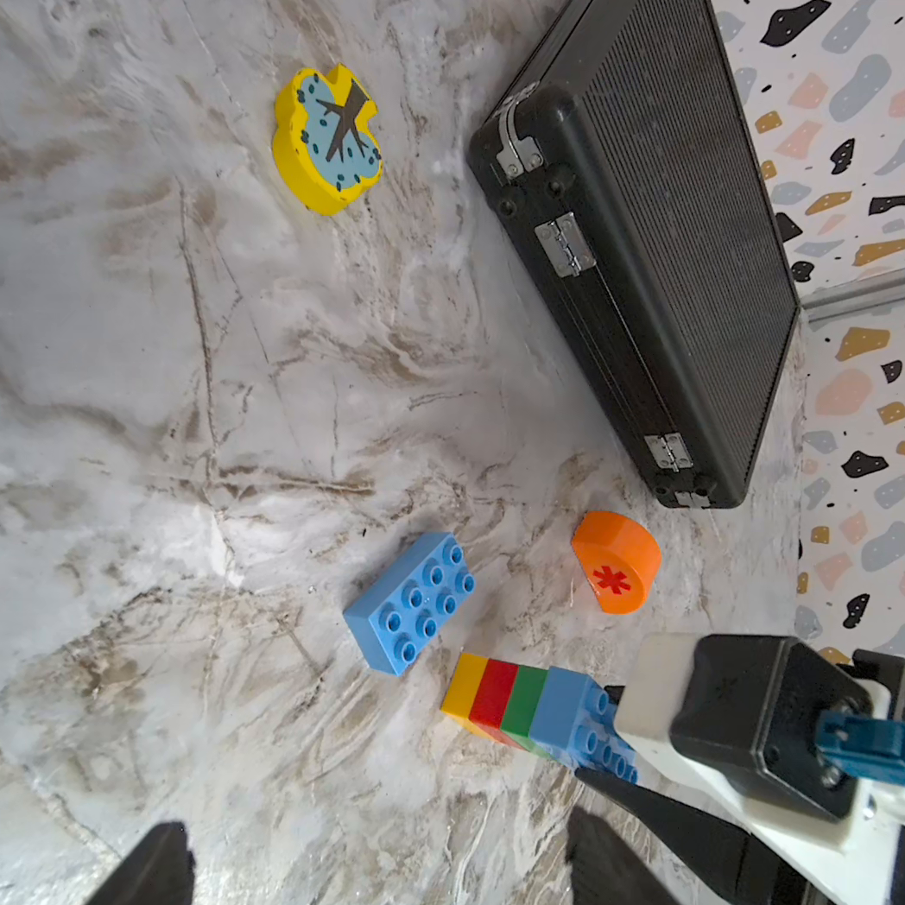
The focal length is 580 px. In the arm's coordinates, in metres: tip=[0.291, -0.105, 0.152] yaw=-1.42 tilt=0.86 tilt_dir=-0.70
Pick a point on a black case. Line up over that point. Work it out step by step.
Black case: pixel (612, 164)
Where the gripper would land: (112, 692)
Gap right in the image ≈ 0.218 m
Gap up in the image ≈ 0.232 m
Image right, in the arm's axes = (cos(yaw), sin(yaw)) = (cos(-1.42), sin(-1.42)) = (0.150, -0.989)
Image up, in the arm's axes = (-sin(yaw), cos(yaw)) = (0.989, 0.150)
Move = gap right × image right + gap up × image up = 0.218 × (0.150, -0.989) + 0.232 × (0.989, 0.150) = (0.262, -0.181) m
New position = tip + move = (0.291, -0.105) + (0.262, -0.181) = (0.553, -0.286) m
Length of the move = √(0.262² + (-0.181)²) = 0.318 m
Lined up before moving (within 0.02 m)? 0.318 ≥ 0.02, so no
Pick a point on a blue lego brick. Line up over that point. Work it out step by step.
Blue lego brick: pixel (400, 614)
Where the gripper would land: (112, 692)
Gap right in the image ≈ 0.112 m
Gap up in the image ≈ 0.019 m
Image right, in the arm's axes = (cos(yaw), sin(yaw)) = (cos(-1.42), sin(-1.42)) = (0.150, -0.989)
Image up, in the arm's axes = (-sin(yaw), cos(yaw)) = (0.989, 0.150)
Move = gap right × image right + gap up × image up = 0.112 × (0.150, -0.989) + 0.019 × (0.989, 0.150) = (0.036, -0.108) m
New position = tip + move = (0.291, -0.105) + (0.036, -0.108) = (0.327, -0.213) m
Length of the move = √(0.036² + (-0.108)²) = 0.114 m
Lined up before moving (within 0.02 m)? 0.114 ≥ 0.02, so no
